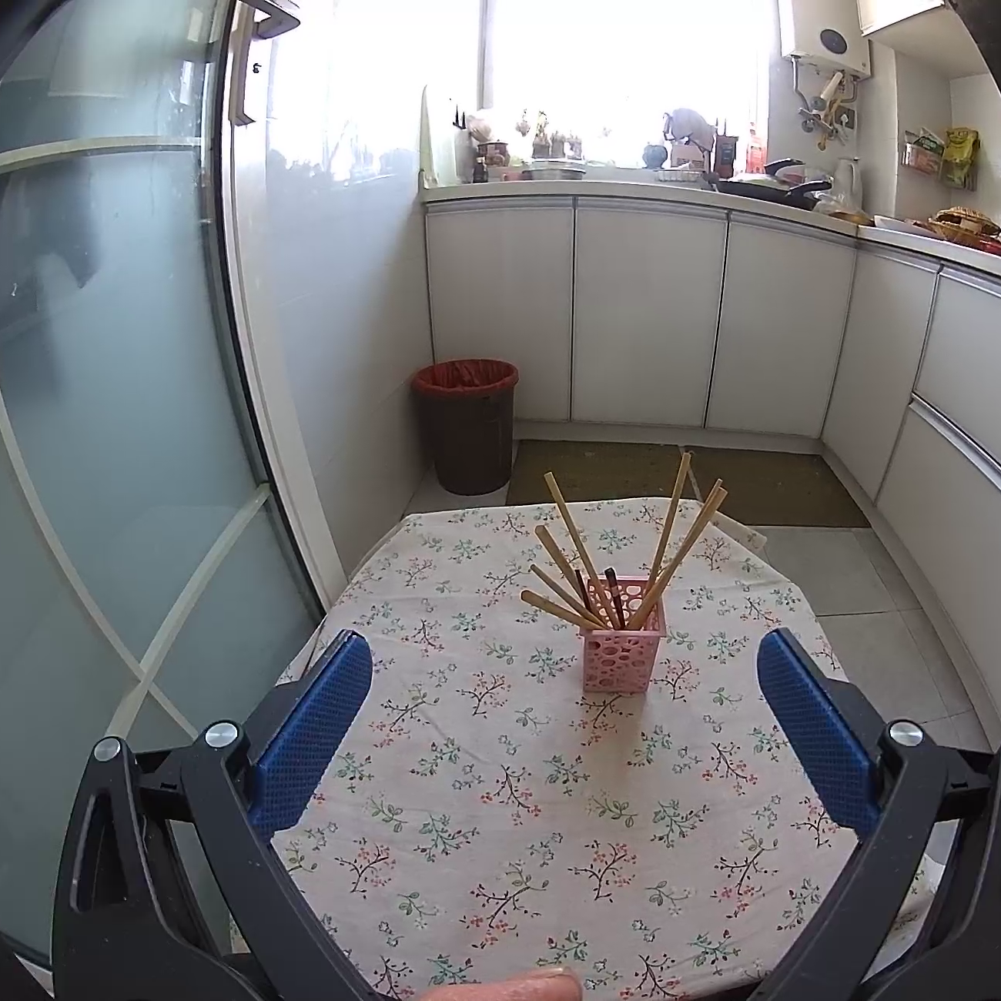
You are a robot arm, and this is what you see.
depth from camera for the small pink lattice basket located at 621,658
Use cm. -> 43.1 cm
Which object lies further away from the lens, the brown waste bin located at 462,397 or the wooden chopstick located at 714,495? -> The brown waste bin
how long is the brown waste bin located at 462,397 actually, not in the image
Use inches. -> 14.6 in
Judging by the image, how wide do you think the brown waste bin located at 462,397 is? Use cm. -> 23.4 cm
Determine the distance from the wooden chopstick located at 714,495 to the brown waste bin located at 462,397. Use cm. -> 77.6 cm
